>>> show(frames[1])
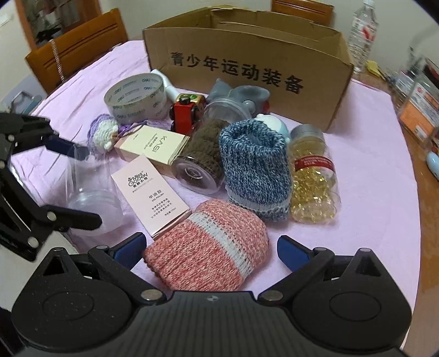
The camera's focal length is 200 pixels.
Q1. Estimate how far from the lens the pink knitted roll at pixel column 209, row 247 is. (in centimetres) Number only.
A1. 13.7

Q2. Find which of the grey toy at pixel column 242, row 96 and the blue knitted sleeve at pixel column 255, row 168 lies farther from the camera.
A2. grey toy

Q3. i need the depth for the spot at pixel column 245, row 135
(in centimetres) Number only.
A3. 15.2

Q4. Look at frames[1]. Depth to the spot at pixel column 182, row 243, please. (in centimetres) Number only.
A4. 13.9

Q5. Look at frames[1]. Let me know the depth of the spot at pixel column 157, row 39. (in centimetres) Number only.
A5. 23.4

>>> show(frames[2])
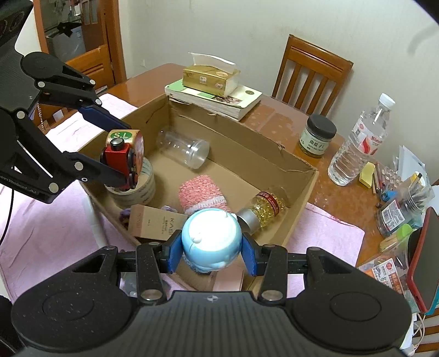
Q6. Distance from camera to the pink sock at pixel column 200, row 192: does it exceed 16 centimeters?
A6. Yes.

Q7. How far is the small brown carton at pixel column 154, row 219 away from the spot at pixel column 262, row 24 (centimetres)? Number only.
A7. 124.5

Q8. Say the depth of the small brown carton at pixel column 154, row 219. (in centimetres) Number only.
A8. 25.4

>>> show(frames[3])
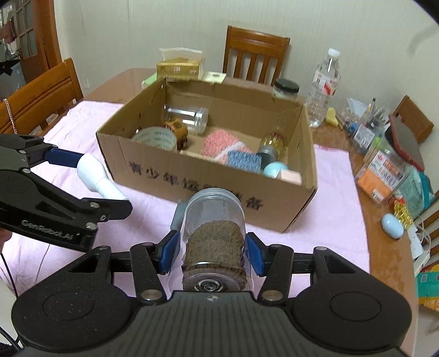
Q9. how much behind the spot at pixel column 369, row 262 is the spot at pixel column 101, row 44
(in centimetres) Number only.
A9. 95.9

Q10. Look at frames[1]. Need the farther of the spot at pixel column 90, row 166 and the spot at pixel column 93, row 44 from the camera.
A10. spot at pixel column 93, row 44

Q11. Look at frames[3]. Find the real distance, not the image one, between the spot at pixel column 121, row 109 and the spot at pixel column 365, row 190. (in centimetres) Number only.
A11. 48.5

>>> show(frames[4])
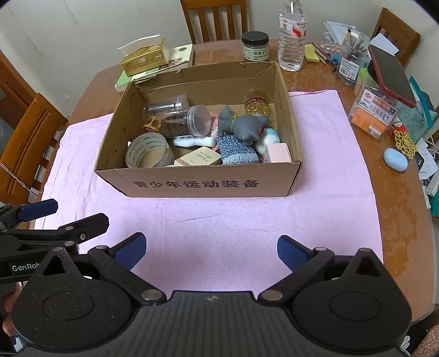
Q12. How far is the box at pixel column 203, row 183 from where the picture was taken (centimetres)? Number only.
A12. 28.5

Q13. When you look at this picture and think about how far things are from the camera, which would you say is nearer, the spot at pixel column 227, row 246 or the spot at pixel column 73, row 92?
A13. spot at pixel column 227, row 246

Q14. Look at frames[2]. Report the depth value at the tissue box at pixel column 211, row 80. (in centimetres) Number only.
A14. 47.0

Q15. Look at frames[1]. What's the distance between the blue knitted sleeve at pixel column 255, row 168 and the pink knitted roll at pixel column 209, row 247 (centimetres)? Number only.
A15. 6.3

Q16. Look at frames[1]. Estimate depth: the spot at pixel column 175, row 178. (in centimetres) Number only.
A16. 19.6

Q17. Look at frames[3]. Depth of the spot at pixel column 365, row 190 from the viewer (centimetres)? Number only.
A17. 34.3

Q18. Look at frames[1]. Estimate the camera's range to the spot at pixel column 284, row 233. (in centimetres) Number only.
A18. 17.2

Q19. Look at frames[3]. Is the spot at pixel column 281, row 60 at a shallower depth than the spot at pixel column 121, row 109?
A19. No.

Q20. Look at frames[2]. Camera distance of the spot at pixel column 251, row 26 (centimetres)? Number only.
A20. 93.6

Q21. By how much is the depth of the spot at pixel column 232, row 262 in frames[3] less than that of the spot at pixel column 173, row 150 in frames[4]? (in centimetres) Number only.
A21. 29.2

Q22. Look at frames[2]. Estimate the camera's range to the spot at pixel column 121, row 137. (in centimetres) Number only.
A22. 16.0

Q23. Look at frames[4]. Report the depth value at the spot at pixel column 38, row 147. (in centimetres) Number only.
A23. 51.3

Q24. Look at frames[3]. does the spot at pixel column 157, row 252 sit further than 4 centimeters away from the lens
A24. Yes.

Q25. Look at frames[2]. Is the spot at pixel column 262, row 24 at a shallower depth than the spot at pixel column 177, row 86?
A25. No.

